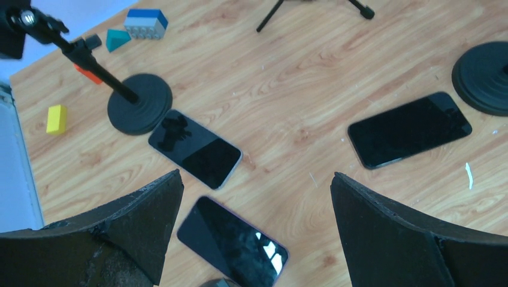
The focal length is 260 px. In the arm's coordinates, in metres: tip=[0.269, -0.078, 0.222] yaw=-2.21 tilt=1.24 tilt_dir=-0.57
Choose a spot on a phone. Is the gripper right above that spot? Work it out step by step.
Phone: pixel (426, 124)
Spot straight below the gripper: (287, 212)
Offset right in the image: about 0.192 m
Offset up in the image: about 0.115 m
Image right, in the arm's axes = (cos(yaw), sin(yaw)) = (cos(-2.21), sin(-2.21)) = (-0.597, -0.803)
Image up, in the arm's axes = (-sin(yaw), cos(yaw)) = (0.803, -0.597)
Move = offset right * image right + offset up * image up = 0.192 * (-0.597, -0.803) + 0.115 * (0.803, -0.597) = (-0.022, -0.223) m
New position = tip + move = (0.269, -0.078) + (-0.022, -0.223) = (0.247, -0.301) m
Length of the move = sqrt((-0.022)^2 + (-0.223)^2) = 0.224 m
Lined up (within 0.02 m)? 0.224 >= 0.02, so no
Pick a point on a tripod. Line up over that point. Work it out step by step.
Tripod: pixel (367, 13)
Spot straight below the gripper: (287, 212)
Offset right in the image: about 0.138 m
Offset up in the image: about 0.309 m
Image right, in the arm's axes = (cos(yaw), sin(yaw)) = (cos(-2.21), sin(-2.21)) = (-0.597, -0.803)
Image up, in the arm's axes = (-sin(yaw), cos(yaw)) = (0.803, -0.597)
Move = offset right * image right + offset up * image up = 0.138 * (-0.597, -0.803) + 0.309 * (0.803, -0.597) = (0.166, -0.295) m
New position = tip + move = (0.269, -0.078) + (0.166, -0.295) = (0.435, -0.373) m
Length of the move = sqrt(0.166^2 + (-0.295)^2) = 0.338 m
Lined up to begin with (within 0.02 m)? 0.338 >= 0.02, so no
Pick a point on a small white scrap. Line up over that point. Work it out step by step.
Small white scrap: pixel (468, 168)
Spot straight below the gripper: (287, 212)
Offset right in the image: about 0.234 m
Offset up in the image: about 0.053 m
Image right, in the arm's axes = (cos(yaw), sin(yaw)) = (cos(-2.21), sin(-2.21)) = (-0.597, -0.803)
Image up, in the arm's axes = (-sin(yaw), cos(yaw)) = (0.803, -0.597)
Move = offset right * image right + offset up * image up = 0.234 * (-0.597, -0.803) + 0.053 * (0.803, -0.597) = (-0.097, -0.220) m
New position = tip + move = (0.269, -0.078) + (-0.097, -0.220) = (0.172, -0.298) m
Length of the move = sqrt((-0.097)^2 + (-0.220)^2) = 0.240 m
Lined up to begin with (within 0.02 m)? 0.240 >= 0.02, so no
